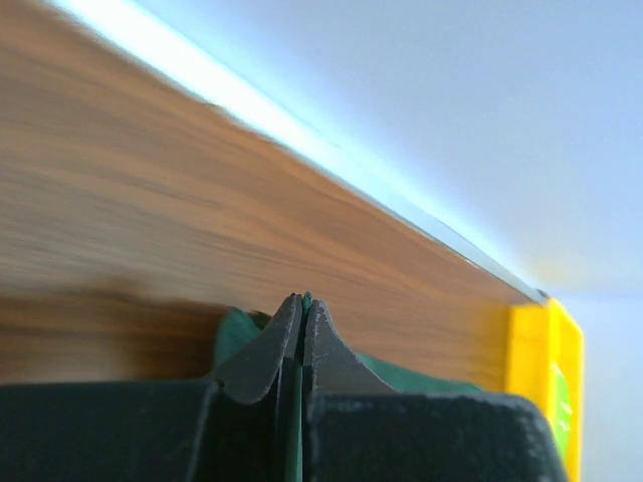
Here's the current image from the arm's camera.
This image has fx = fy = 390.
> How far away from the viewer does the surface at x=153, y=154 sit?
0.186 m
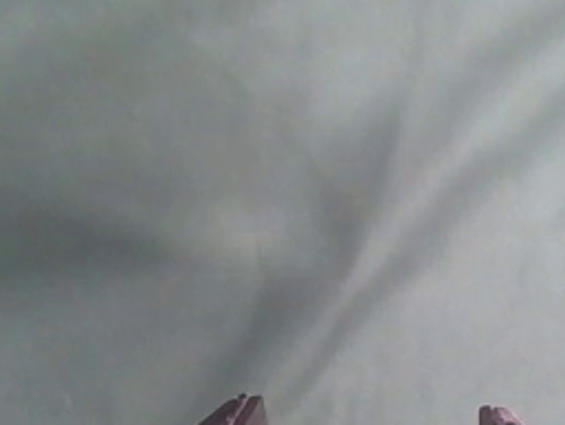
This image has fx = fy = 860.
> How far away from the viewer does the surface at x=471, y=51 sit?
0.191 m
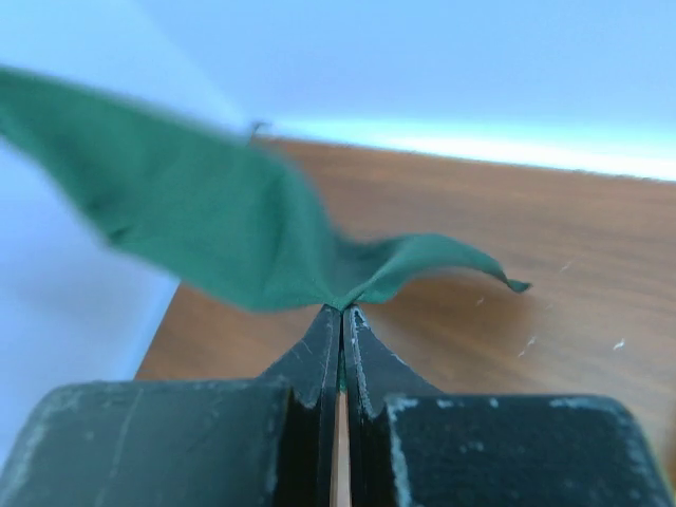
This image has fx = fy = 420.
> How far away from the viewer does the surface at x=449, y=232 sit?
0.631 m
